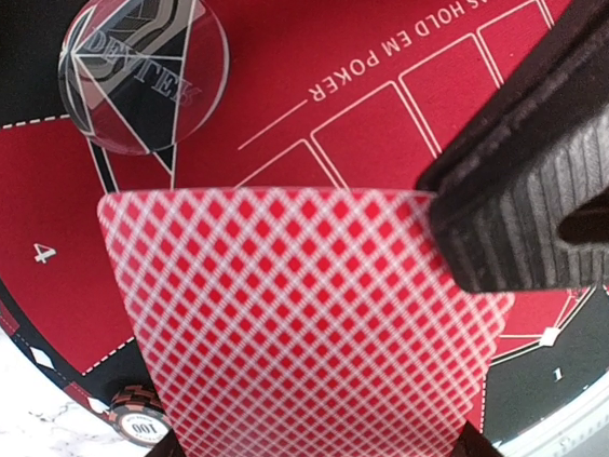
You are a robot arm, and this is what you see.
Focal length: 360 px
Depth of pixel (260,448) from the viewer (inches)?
2.6 in
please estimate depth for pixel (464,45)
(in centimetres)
11.3 cm
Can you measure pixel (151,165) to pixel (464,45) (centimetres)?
12.2 cm
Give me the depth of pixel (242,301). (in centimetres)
5.4 cm
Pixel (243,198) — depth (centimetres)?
4.8 cm
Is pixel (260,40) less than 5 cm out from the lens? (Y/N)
N
